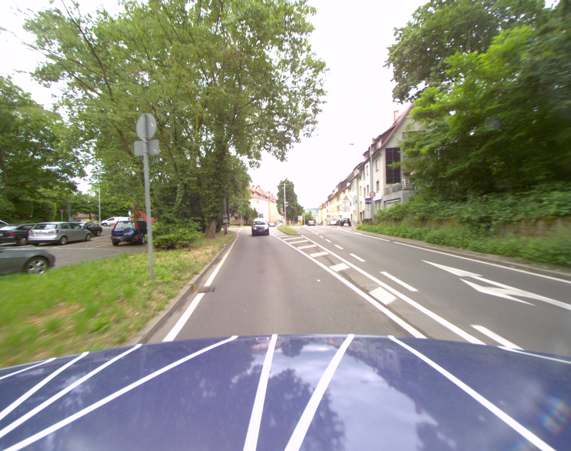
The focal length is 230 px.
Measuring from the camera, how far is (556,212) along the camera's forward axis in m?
7.23

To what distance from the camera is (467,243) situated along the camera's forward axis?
9.44 metres

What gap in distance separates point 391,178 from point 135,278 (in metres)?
30.0

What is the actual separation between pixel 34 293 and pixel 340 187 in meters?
69.4

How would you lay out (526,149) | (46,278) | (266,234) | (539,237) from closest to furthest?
(46,278), (539,237), (526,149), (266,234)

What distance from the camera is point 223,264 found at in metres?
8.49

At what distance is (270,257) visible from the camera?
9684mm

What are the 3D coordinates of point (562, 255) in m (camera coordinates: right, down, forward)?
(6.76, 0.74, 5.91)

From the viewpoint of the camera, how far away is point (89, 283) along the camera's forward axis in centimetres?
499

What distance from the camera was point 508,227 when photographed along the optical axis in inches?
342

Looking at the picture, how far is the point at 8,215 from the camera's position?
21458 mm

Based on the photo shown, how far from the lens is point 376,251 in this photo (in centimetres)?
1032

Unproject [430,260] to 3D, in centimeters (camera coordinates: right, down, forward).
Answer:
(500, 121, 814)

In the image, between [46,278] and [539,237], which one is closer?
[46,278]

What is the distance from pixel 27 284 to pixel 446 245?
47.0ft

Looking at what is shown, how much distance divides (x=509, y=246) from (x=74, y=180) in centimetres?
4128

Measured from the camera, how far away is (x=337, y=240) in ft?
49.9

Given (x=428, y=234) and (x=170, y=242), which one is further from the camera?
(x=428, y=234)

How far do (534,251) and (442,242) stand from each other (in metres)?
3.78

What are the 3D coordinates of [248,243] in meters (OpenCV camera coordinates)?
(-2.65, 1.22, 15.79)

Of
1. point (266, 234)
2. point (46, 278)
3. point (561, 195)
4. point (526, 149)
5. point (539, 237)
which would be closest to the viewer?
point (46, 278)

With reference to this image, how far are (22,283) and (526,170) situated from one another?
19.1 meters

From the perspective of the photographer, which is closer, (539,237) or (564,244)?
(564,244)
